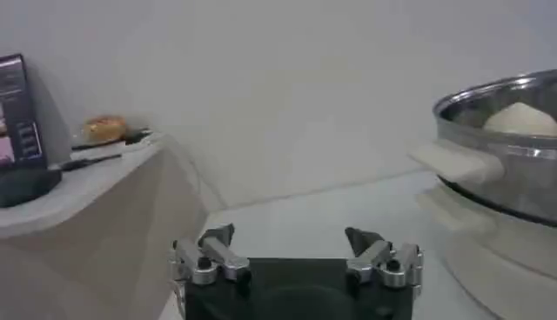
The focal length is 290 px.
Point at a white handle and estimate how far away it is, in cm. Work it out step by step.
Location: (461, 163)
Edge pixels: (415, 150), (499, 177)
Apparent span = sqrt((499 - 415)^2 + (177 - 150)^2) = 88 px
Actual span ≈ 8.2 cm
Depth = focal length * actual span / apparent span = 290 * 8.2 / 88 = 27.0 cm
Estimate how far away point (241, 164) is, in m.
0.69
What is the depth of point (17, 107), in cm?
63.7
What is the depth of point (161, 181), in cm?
71.6
